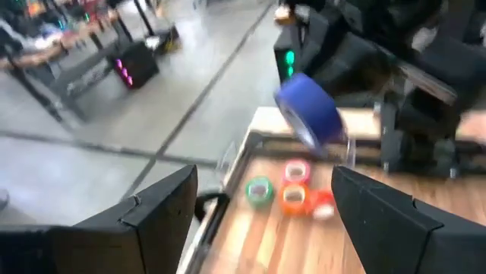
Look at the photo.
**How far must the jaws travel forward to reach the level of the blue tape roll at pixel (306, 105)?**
3.1 inches

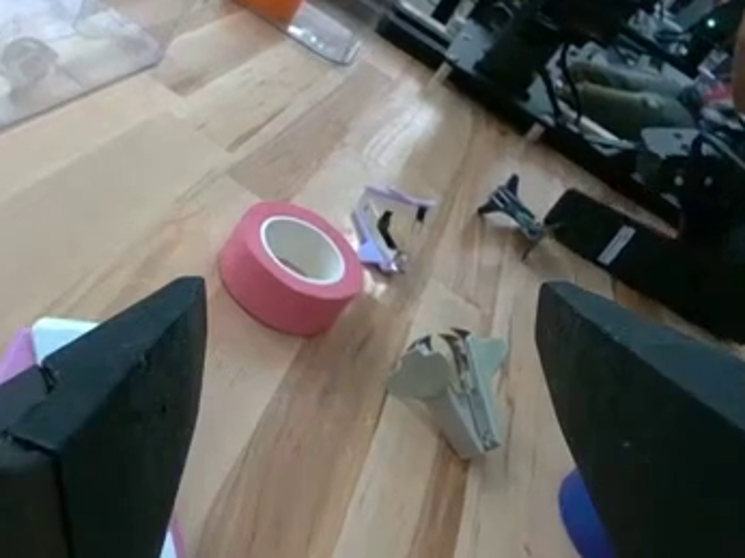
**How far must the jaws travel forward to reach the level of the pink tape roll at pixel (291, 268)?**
7.8 inches

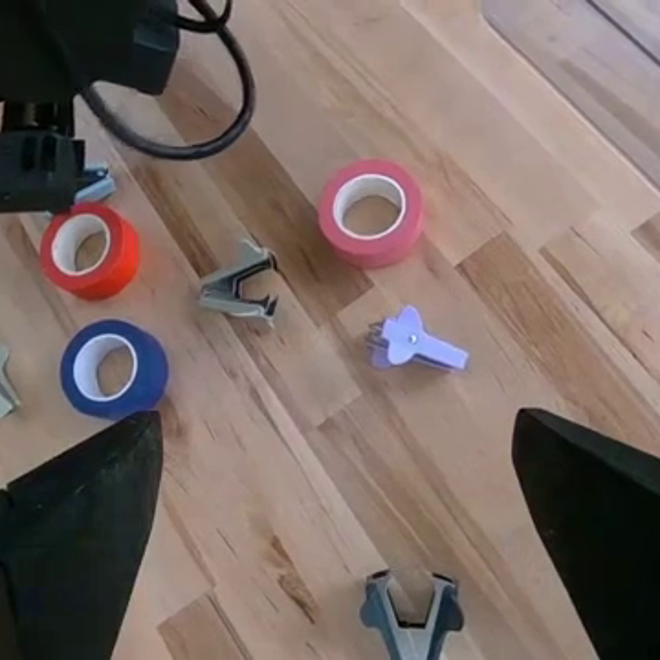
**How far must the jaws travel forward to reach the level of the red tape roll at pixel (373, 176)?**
10.9 inches

